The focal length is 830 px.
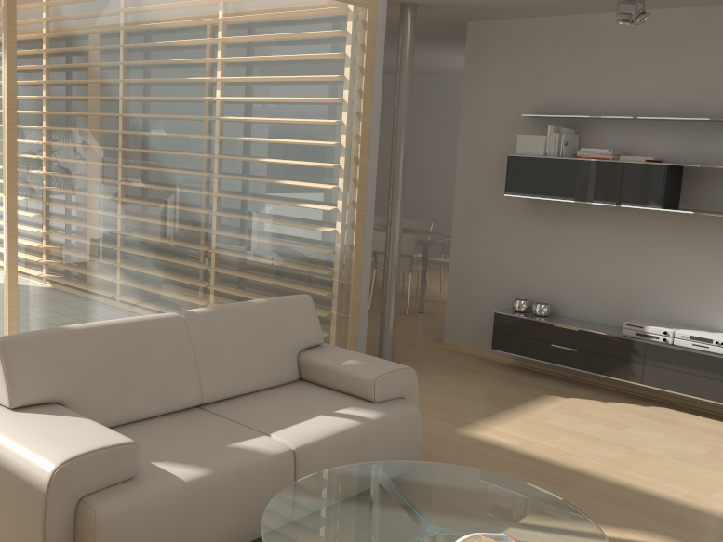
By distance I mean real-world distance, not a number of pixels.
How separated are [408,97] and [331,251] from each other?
4.27 feet

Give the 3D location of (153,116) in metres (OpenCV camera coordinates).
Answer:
(-1.14, -0.84, 4.49)

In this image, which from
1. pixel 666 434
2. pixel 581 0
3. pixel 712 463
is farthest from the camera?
pixel 581 0

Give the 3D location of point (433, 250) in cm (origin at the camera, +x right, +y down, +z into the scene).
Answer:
(102, -29, 1174)

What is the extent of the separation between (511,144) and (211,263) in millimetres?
2771

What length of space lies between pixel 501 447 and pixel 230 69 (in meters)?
2.71

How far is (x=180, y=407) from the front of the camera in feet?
12.1

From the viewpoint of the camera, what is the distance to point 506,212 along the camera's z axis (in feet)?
21.6

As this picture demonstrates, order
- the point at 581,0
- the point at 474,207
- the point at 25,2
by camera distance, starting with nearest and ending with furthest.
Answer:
1. the point at 25,2
2. the point at 581,0
3. the point at 474,207

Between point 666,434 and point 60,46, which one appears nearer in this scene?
point 60,46

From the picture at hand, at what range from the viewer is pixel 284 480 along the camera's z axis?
3.36 m

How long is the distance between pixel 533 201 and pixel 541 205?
72 millimetres

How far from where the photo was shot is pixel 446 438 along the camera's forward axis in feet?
15.9

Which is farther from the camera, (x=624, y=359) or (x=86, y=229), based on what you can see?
(x=624, y=359)

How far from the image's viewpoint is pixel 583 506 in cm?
401

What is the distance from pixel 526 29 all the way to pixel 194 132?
2962 mm

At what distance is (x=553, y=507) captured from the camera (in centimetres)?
309

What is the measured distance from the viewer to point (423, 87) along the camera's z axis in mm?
11630

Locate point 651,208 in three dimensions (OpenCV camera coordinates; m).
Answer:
(1.93, -0.42, 5.53)

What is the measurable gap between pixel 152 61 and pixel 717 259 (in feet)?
12.6

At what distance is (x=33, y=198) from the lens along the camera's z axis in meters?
4.03

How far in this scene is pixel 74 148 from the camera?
4.16 m
